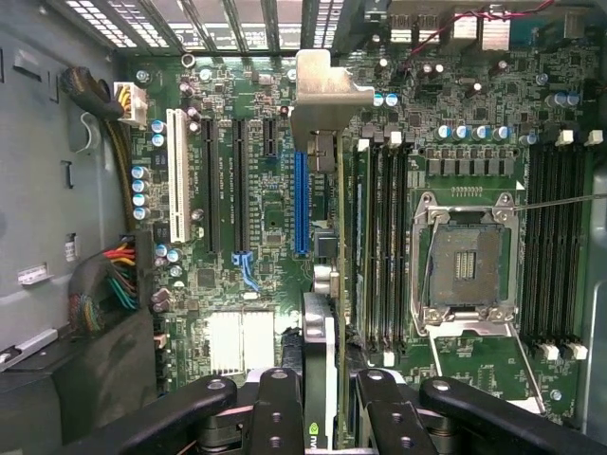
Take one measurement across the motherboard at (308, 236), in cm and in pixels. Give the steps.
Actual size ≈ 30.5 cm
Endpoints: (154, 242), (587, 226)
Apparent size = √((587 − 154)² + (242 − 226)²) = 433 px
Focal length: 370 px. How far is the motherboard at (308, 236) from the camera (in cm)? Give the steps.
Distance from the camera = focal length × actual size / apparent size = 370 × 30.5 / 433 = 26.1 cm
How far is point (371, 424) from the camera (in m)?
0.083
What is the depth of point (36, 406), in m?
0.140
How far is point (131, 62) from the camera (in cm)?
24.5
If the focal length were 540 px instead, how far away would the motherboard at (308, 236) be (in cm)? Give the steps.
Distance from the camera = focal length × actual size / apparent size = 540 × 30.5 / 433 = 38.0 cm
